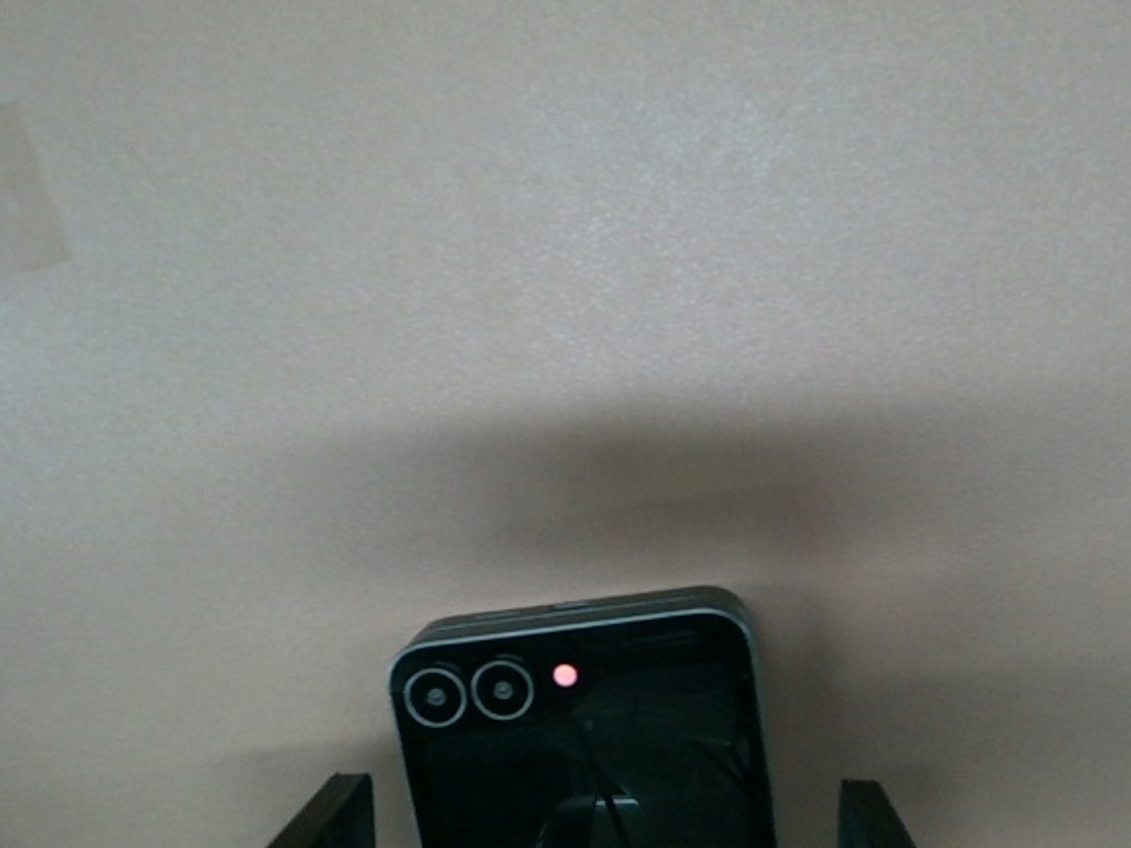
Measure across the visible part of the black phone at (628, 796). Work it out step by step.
Real size ≈ 6.8 cm
Opposite edges: (416, 824), (767, 779)
Apparent size = sqrt((767 - 416)^2 + (824 - 779)^2) = 354 px
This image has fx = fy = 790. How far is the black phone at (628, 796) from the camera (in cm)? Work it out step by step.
Distance from the camera = focal length * real size / apparent size = 790 * 6.8 / 354 = 15.2 cm
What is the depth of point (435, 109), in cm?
14.6
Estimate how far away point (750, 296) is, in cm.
15.0
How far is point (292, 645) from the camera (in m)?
0.165
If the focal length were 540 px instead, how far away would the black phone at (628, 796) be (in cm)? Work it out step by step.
Distance from the camera = focal length * real size / apparent size = 540 * 6.8 / 354 = 10.4 cm
